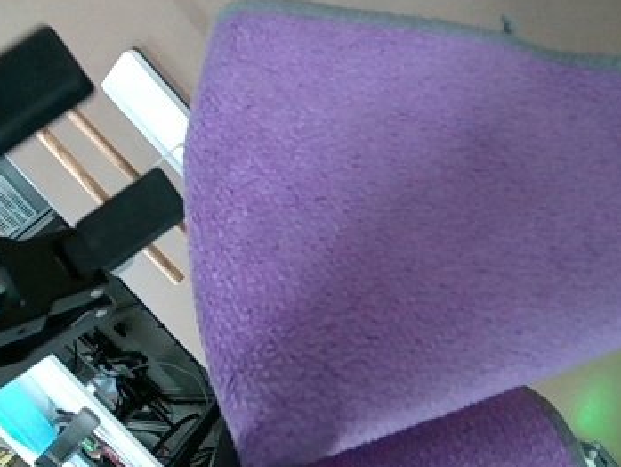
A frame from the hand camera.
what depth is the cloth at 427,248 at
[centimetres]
15.6 cm
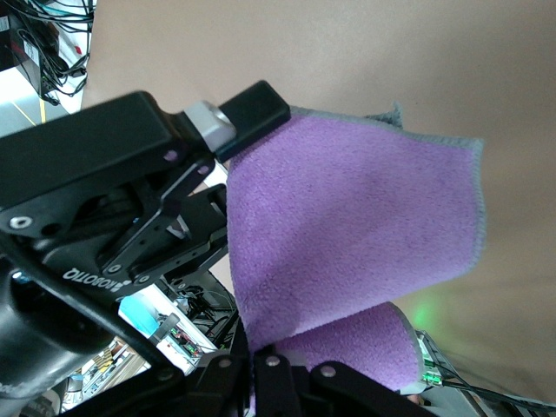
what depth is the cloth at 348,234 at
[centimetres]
13.7 cm
